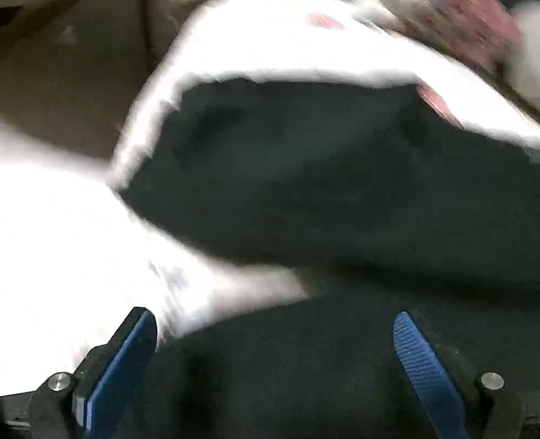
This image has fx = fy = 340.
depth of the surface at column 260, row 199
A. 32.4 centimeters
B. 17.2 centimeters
B

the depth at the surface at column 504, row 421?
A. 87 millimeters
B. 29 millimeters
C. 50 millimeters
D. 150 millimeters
C

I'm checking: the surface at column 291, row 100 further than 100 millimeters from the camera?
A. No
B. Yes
B

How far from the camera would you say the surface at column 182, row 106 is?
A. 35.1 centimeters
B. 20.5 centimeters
B

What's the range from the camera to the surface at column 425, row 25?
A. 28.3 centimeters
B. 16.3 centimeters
A

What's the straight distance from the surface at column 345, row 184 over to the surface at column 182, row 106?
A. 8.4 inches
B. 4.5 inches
B

